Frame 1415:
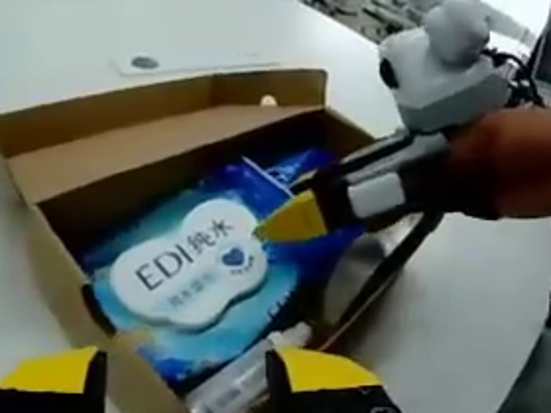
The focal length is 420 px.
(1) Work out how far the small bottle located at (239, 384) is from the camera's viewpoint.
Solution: 22.7 centimeters or so.
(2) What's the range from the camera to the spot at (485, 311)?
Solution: About 38.5 centimeters from the camera.
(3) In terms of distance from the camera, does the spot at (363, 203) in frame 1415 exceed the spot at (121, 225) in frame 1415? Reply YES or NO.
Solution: NO.
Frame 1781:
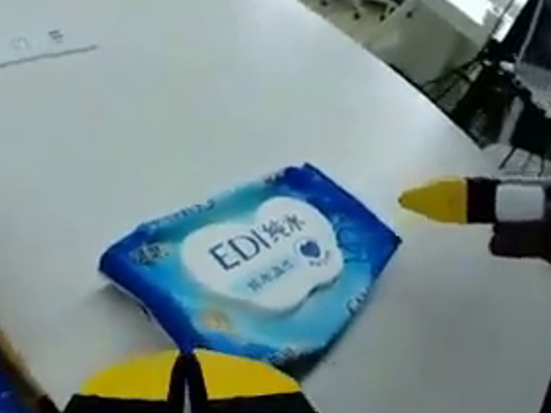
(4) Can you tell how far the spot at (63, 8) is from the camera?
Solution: Around 40.1 centimeters.
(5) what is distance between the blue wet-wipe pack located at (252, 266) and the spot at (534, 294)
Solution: Looks like 36.9 centimeters.
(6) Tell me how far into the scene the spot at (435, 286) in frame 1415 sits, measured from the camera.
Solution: 39.0 centimeters.
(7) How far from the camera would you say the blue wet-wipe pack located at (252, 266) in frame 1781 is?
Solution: About 23.1 centimeters.
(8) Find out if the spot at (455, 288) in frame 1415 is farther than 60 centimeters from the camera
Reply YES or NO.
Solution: NO.
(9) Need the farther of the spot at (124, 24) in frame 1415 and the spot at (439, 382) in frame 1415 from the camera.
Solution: The spot at (124, 24) in frame 1415 is further away.
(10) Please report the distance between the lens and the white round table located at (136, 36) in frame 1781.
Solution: 41.4 centimeters, roughly.
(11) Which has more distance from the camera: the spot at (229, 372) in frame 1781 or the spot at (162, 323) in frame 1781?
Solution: Looks like the spot at (162, 323) in frame 1781.
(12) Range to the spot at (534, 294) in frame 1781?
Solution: Looks like 40.7 centimeters.
